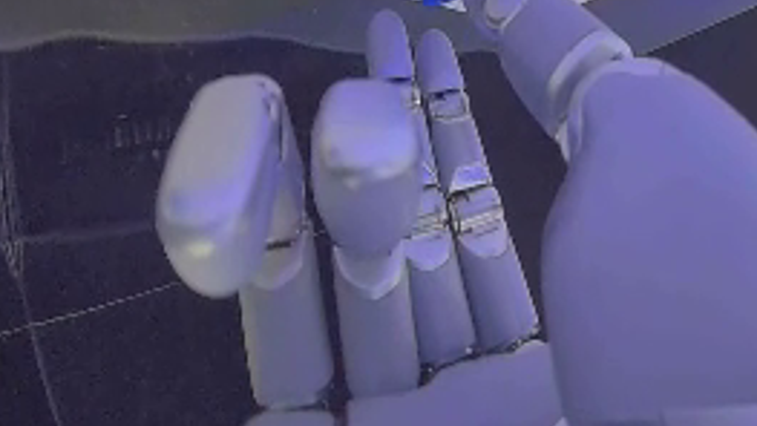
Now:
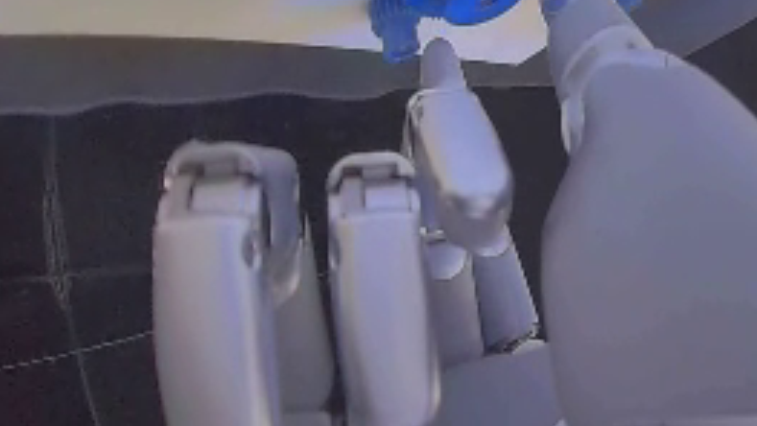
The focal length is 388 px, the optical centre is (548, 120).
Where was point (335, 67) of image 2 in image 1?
[341, 10]
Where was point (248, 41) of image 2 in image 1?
out of view
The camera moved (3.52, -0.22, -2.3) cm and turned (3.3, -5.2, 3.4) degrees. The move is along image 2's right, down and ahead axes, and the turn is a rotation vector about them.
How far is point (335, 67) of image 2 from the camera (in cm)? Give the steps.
Same point in image 1: (341, 10)
Lens distortion: too large to triangulate
Depth ≈ 19.4 cm
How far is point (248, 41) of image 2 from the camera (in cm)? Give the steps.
Same point in image 1: out of view, so can't triangulate
Depth ≈ 13.5 cm
